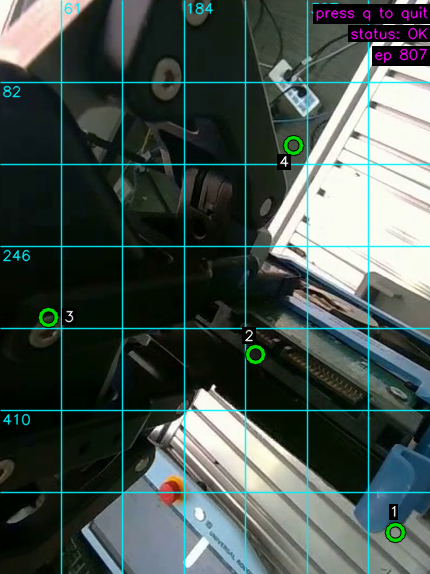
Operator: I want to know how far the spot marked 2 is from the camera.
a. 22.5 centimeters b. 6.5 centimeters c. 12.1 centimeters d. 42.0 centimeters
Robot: c
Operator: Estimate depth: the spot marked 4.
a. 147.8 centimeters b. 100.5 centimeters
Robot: a
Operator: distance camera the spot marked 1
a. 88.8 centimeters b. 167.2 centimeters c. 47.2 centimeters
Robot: c
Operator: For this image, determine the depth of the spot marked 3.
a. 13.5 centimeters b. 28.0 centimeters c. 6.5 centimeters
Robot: c
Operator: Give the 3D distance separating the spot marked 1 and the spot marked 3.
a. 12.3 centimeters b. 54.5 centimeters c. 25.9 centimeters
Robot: b
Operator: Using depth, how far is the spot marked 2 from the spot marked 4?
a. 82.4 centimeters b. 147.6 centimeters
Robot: b
